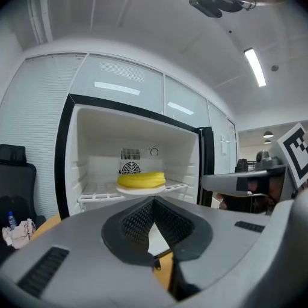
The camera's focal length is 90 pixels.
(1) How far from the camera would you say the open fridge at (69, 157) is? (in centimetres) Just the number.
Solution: 12.4
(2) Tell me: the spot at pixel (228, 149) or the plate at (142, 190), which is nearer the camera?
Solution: plate at (142, 190)
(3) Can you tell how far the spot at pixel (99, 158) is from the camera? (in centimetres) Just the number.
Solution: 31.6
